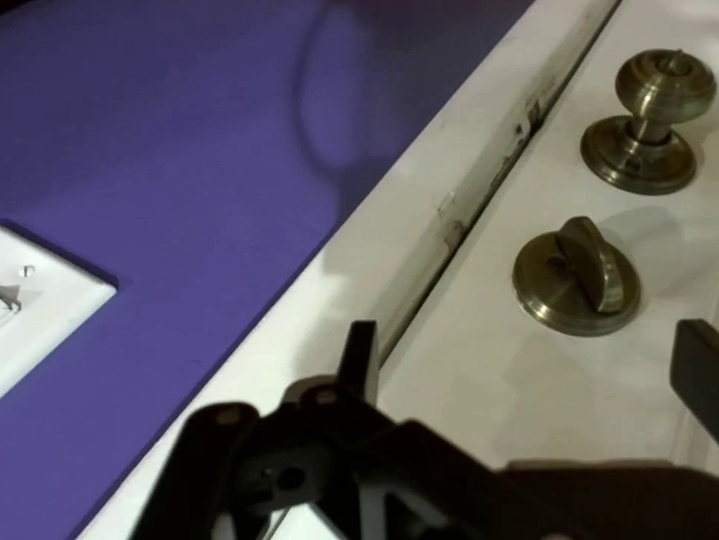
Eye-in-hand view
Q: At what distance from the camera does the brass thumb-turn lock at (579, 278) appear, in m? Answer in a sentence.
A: Seen from the camera, the brass thumb-turn lock at (579, 278) lies at a depth of 0.262 m.
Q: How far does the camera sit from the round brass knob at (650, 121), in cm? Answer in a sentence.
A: The round brass knob at (650, 121) is at a depth of 29.7 cm.
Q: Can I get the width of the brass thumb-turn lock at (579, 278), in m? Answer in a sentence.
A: The span of the brass thumb-turn lock at (579, 278) from edge to edge is 0.061 m.
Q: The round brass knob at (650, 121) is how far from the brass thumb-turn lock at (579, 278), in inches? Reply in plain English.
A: Straight-line distance, the brass thumb-turn lock at (579, 278) to the round brass knob at (650, 121): 4.1 in.
